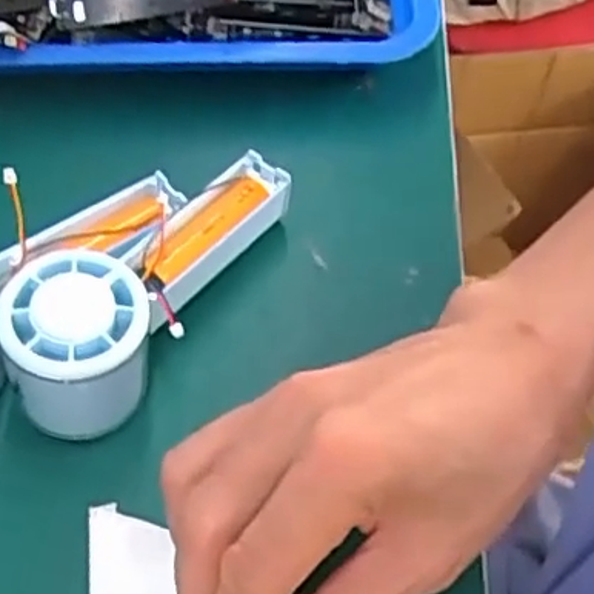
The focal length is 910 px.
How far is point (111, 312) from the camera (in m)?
0.357
